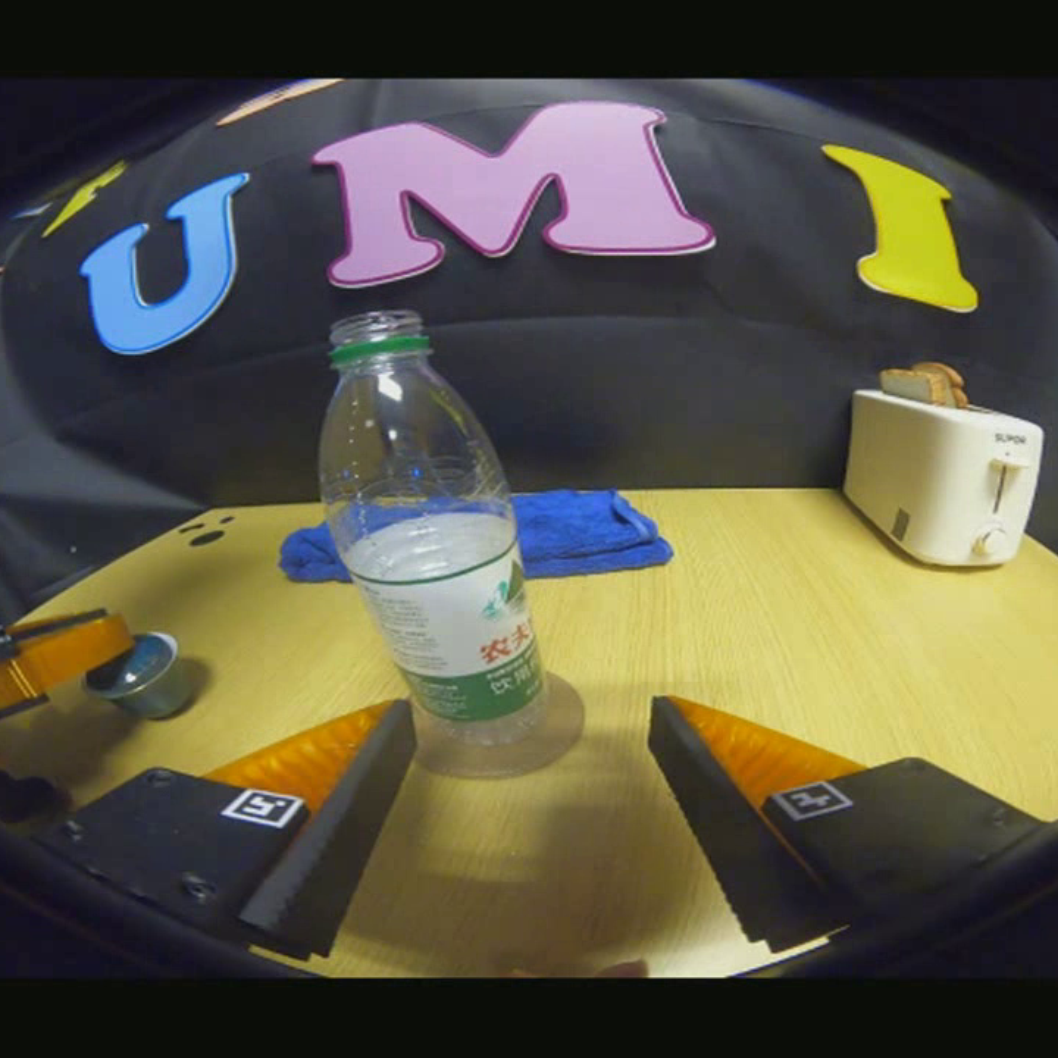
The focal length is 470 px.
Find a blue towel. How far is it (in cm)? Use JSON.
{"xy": [612, 541], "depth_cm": 39.0}
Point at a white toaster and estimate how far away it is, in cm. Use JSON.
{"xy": [917, 490], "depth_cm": 29.9}
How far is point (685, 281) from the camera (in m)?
0.392
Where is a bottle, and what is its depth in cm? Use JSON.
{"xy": [415, 490], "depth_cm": 14.2}
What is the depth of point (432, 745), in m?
0.202
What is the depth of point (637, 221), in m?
0.351
